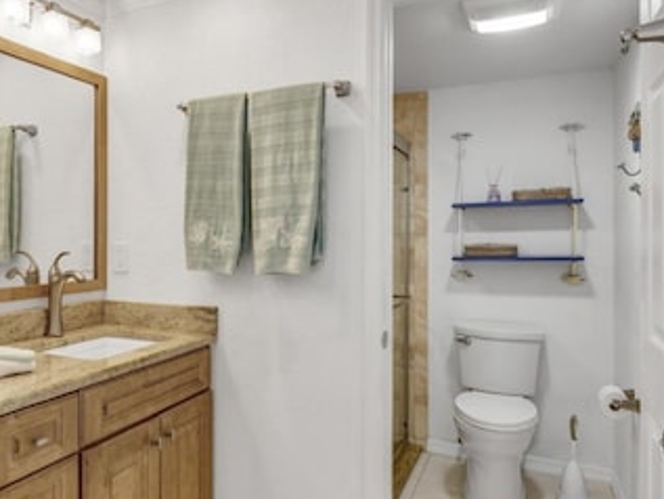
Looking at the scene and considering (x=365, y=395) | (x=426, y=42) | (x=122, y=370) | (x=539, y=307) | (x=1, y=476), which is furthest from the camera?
(x=539, y=307)

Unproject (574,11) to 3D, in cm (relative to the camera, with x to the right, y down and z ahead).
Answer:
(87, -90, 216)

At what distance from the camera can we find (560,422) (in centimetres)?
296

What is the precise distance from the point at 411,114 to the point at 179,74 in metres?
1.61

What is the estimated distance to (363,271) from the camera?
5.39ft

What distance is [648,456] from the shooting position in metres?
1.29

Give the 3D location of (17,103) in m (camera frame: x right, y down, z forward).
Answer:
(-1.02, -0.47, 1.54)

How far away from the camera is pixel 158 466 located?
60.0 inches

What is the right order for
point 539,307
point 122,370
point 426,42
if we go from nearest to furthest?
1. point 122,370
2. point 426,42
3. point 539,307

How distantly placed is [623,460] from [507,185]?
1.33 metres

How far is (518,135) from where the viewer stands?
2.97 meters

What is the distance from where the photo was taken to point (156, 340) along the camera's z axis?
1.73m

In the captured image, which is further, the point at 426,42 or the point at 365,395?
the point at 426,42

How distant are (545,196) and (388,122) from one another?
58.7 inches

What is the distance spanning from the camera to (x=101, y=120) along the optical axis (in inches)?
73.5

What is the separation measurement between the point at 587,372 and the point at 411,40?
5.97ft

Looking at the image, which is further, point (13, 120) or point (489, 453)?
point (489, 453)

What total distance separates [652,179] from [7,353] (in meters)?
1.48

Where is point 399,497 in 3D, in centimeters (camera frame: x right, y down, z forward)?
(26, 110, 251)

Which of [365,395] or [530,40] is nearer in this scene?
[365,395]

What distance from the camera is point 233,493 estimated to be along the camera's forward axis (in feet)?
5.92

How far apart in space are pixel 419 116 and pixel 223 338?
1.87m

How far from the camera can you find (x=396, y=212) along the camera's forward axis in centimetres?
291
